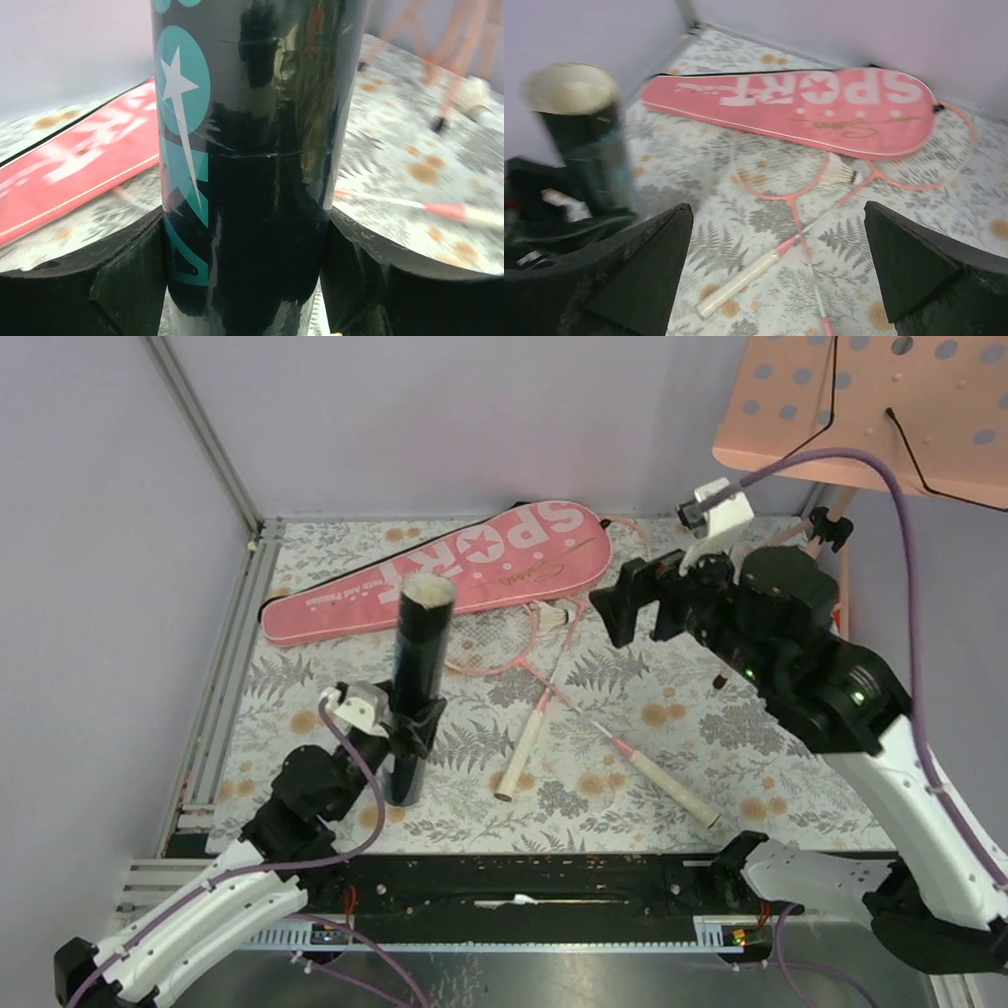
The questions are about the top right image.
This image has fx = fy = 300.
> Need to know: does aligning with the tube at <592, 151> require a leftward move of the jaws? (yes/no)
Yes
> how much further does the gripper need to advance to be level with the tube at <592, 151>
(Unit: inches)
Around 4.3 inches to go.
